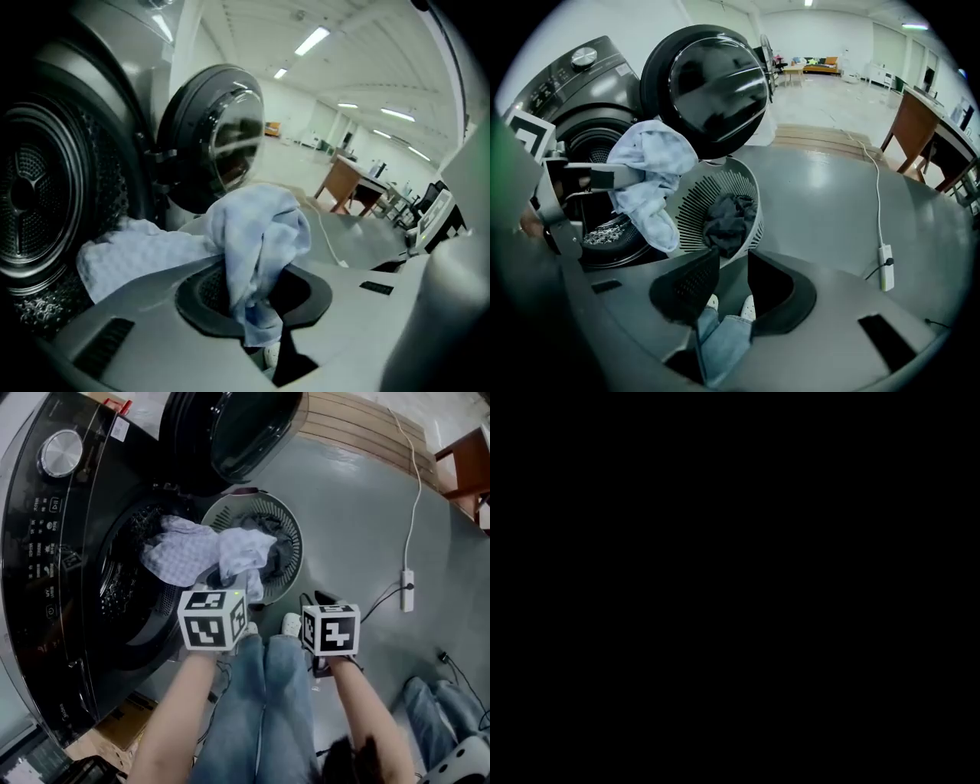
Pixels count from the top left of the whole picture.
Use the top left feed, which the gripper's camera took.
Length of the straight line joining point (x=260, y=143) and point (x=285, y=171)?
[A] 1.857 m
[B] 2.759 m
A
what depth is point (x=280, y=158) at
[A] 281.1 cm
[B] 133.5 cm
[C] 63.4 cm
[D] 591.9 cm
A
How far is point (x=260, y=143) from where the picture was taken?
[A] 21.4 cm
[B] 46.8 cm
B
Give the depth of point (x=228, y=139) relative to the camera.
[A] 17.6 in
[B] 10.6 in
B
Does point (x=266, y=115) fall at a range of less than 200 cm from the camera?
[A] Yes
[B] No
B
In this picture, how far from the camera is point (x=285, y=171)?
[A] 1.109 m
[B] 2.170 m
B
